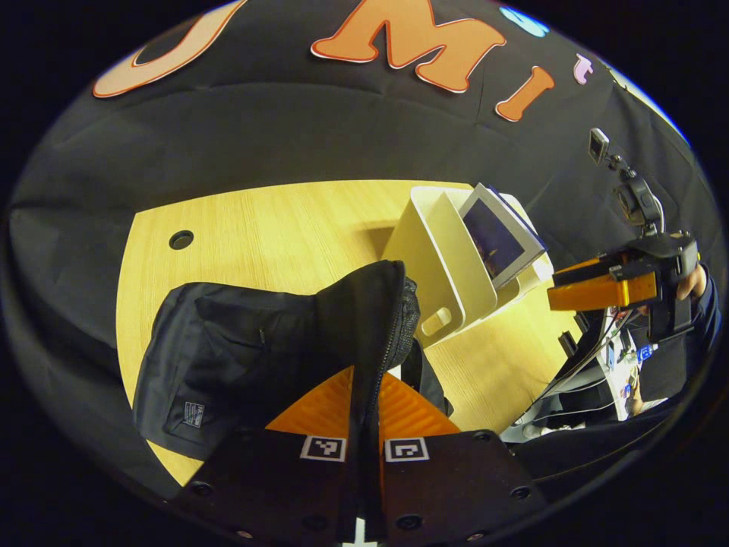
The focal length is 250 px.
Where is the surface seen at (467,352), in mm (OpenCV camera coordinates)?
(204, 177, 428)

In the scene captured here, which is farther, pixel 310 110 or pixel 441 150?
pixel 441 150

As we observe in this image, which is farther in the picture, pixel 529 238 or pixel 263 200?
pixel 263 200

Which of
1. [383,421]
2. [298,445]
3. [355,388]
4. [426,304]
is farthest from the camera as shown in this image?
[426,304]

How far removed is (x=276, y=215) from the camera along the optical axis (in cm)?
51.1

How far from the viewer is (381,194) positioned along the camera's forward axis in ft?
2.147

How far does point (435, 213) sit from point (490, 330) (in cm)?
31.2

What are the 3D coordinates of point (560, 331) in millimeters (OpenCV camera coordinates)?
(613, 202, 558)

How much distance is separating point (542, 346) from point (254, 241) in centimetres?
76.4

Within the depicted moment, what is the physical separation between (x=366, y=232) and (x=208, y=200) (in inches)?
16.04

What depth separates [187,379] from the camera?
23.1 cm

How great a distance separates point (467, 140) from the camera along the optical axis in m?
0.580

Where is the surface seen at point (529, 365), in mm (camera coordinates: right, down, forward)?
(403, 249, 452)

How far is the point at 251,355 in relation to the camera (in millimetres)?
289

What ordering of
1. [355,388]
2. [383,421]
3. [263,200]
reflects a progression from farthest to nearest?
[263,200]
[355,388]
[383,421]

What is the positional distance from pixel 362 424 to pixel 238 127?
53.7 cm

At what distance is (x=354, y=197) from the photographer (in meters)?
0.615

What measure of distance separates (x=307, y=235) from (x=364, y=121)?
0.325 meters

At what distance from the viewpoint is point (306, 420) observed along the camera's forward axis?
0.080 meters

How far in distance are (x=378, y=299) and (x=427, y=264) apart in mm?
234

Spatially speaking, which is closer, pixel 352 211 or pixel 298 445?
pixel 298 445

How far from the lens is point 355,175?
62.9cm

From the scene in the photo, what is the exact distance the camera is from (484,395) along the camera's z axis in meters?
0.377
